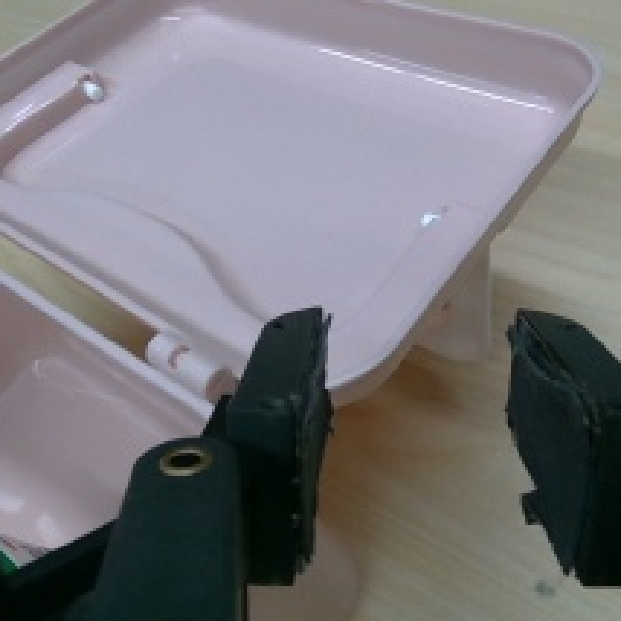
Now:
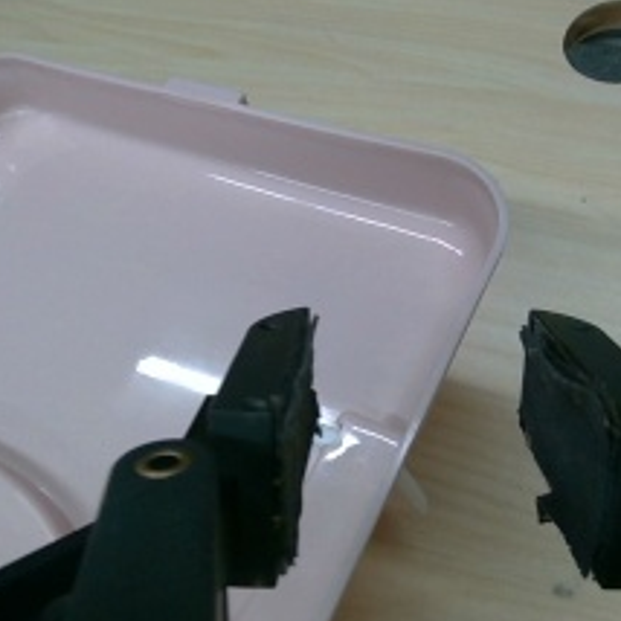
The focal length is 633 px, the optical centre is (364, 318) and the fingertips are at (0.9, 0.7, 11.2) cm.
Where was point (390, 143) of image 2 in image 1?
[506, 26]
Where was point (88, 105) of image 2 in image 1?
[251, 3]
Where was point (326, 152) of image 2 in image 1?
[450, 36]
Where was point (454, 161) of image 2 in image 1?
[561, 40]
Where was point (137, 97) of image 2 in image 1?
out of view
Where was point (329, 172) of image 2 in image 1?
[448, 57]
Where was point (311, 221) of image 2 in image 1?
[425, 93]
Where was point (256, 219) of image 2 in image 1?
[380, 91]
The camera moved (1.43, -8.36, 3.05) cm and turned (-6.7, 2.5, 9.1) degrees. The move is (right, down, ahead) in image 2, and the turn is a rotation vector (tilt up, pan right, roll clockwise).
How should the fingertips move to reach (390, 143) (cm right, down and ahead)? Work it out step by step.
In image 1: (506, 26)
Lens distortion: small
Without the rotation = (506, 26) rotated by (6.7, -2.5, -9.1) degrees = (429, -85)
Parallax in y = -85 - 143 = -228 px
Pixels from centre = -85 - 318 = -403 px
Depth = (focal length * move down - pixels from centre * move ahead) / parallax = (633 * (-8.36) - (-403) * 3.05) / (-228) = (-5291.88 - (-1229.15)) / (-228) = -4062.73 / (-228) = 17.8 cm
Right of the camera = (x - centre x) * depth / focal length = (390 - 364) * 17.8 / 633 = 0.7 cm
Down from the camera = (y - centre y) * depth / focal length = (143 - 318) * 17.8 / 633 = -4.9 cm
From the fingertips = (right, down, depth) - fingertips = (0.7, -4.9, 17.8) - (0.9, 0.7, 11.2) = (-0.2, -5.6, 6.6) cm
Would the fingertips close on that exact spot? no
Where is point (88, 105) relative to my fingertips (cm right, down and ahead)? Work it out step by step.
In image 1: (251, 3)
Lens distortion: small
Without the rotation = (251, 3) rotated by (6.7, -2.5, -9.1) degrees = (155, -73)
Parallax in y = -73 - 105 = -178 px
Pixels from centre = -73 - 318 = -391 px
Depth = (focal length * move down - pixels from centre * move ahead) / parallax = (633 * (-8.36) - (-391) * 3.05) / (-178) = (-5291.88 - (-1192.55)) / (-178) = -4099.33 / (-178) = 23.0 cm
Right of the camera = (x - centre x) * depth / focal length = (88 - 364) * 23.0 / 633 = -10.0 cm
Down from the camera = (y - centre y) * depth / focal length = (105 - 318) * 23.0 / 633 = -7.7 cm
From the fingertips = (right, down, depth) - fingertips = (-10.0, -7.7, 23.0) - (0.9, 0.7, 11.2) = (-10.9, -8.4, 11.8) cm
Would the fingertips close on that exact spot? no
